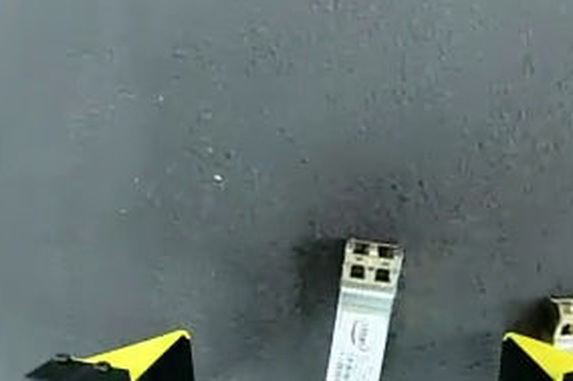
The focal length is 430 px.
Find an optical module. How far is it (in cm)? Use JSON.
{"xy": [358, 337], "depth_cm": 10.5}
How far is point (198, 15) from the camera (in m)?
0.116
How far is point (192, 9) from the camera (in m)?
0.116
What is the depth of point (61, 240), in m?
0.119
